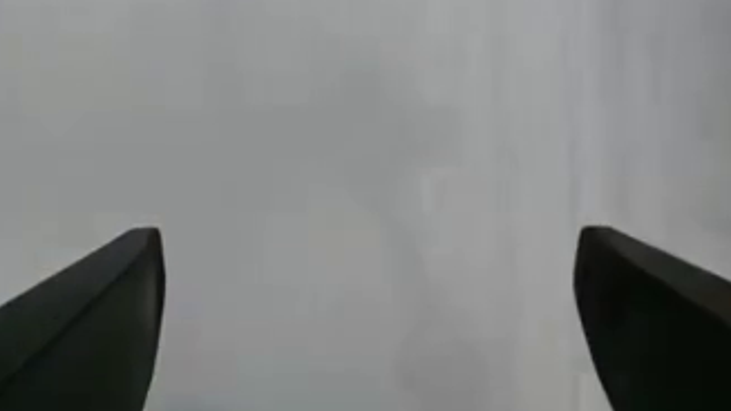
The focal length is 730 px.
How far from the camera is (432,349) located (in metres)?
0.386

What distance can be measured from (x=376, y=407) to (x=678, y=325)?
317mm

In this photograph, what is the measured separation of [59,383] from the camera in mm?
69

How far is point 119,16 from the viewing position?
35.9cm

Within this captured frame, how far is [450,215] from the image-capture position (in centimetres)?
37.6

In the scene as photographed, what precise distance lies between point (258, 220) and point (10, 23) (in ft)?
0.543

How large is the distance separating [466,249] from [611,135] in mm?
92

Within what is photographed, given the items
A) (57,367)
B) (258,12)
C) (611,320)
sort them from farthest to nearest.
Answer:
(258,12) > (611,320) > (57,367)

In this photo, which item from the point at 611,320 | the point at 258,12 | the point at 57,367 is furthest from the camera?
the point at 258,12

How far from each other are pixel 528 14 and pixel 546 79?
33 mm

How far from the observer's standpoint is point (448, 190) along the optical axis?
0.374 metres

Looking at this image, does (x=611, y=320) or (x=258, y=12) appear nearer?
(x=611, y=320)

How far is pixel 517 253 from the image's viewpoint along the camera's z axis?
379mm

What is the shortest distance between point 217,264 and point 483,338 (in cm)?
14.2

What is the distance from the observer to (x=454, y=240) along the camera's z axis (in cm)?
37.8

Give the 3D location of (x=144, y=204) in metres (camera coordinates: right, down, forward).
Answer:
(-0.116, -0.001, 0.374)

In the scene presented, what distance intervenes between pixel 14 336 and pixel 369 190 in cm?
30.7

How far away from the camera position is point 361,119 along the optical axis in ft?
1.209

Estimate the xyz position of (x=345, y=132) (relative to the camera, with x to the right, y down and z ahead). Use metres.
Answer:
(-0.011, -0.037, 0.370)

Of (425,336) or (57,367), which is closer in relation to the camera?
(57,367)

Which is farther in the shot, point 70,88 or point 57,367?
point 70,88

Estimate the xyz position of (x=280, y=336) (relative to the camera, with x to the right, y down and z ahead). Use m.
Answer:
(-0.045, 0.068, 0.385)

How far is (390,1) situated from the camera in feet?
1.181
